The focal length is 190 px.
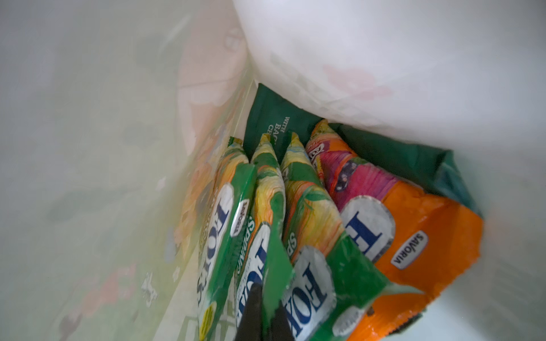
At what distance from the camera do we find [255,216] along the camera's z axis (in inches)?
5.07

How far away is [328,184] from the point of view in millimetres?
156

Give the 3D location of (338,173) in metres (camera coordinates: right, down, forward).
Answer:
(0.059, -0.007, 0.151)

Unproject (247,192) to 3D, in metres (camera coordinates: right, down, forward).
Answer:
(-0.011, 0.007, 0.134)

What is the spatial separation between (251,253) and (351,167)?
9.4 cm

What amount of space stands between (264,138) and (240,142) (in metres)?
0.037

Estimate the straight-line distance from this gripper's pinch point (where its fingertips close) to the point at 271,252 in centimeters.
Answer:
1.8

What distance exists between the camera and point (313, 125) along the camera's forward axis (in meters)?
0.215

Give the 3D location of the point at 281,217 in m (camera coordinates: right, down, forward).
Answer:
(0.011, 0.020, 0.114)

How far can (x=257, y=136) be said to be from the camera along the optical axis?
22.6 centimetres

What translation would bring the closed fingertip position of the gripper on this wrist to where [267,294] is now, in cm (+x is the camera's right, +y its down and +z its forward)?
(0.3, -0.6, -1.2)

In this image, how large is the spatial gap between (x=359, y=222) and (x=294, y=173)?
5.8cm

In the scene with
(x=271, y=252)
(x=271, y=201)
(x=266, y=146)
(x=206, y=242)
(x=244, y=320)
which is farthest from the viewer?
(x=266, y=146)

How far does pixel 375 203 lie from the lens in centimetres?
12.5

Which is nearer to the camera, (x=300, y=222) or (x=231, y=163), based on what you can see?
(x=300, y=222)

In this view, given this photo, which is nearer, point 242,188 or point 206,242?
point 242,188

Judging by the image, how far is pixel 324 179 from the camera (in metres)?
0.163

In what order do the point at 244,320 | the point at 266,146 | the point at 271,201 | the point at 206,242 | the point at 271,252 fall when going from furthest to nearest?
the point at 266,146
the point at 206,242
the point at 271,201
the point at 271,252
the point at 244,320

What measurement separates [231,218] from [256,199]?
0.069 feet

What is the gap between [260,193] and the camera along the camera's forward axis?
130mm

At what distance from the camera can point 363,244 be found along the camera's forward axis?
0.408 ft

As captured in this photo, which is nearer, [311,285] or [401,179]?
[311,285]

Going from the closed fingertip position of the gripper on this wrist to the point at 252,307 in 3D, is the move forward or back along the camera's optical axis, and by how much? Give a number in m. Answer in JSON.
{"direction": "back", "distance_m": 0.019}

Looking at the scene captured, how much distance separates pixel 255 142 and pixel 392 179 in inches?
5.72

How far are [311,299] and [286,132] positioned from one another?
0.162 metres

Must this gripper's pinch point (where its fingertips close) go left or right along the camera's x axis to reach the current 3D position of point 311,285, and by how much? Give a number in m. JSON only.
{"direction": "right", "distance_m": 0.027}

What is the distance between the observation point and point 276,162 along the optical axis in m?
0.158
